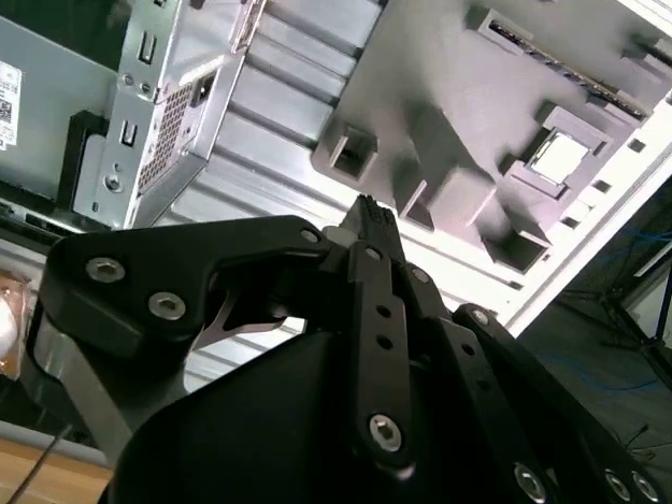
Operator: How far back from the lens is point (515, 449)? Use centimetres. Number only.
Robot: 6.9
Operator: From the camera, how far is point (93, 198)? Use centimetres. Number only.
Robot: 20.0
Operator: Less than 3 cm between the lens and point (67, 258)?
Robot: no
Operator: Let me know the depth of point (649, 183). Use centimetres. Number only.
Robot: 36.0
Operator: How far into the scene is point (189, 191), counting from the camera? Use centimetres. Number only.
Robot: 38.4
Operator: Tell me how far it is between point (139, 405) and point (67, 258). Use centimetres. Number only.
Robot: 2.9
